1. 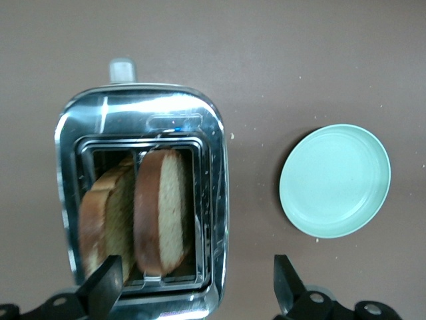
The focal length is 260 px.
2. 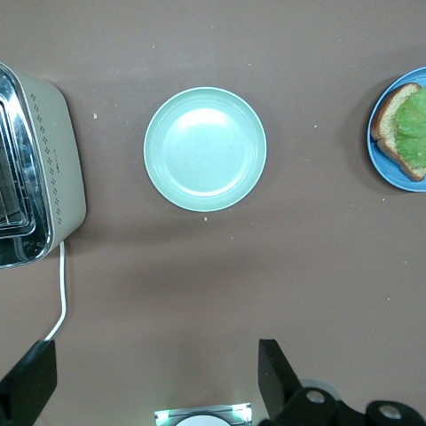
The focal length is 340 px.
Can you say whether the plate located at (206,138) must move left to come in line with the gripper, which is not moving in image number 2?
Yes

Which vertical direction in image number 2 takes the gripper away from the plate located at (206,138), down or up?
Down

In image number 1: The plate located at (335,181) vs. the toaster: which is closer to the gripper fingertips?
The toaster

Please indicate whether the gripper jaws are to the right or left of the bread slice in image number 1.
Right

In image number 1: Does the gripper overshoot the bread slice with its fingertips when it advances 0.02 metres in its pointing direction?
No

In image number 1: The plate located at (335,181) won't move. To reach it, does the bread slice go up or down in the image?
Up

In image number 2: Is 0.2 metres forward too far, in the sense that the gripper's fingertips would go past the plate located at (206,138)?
No

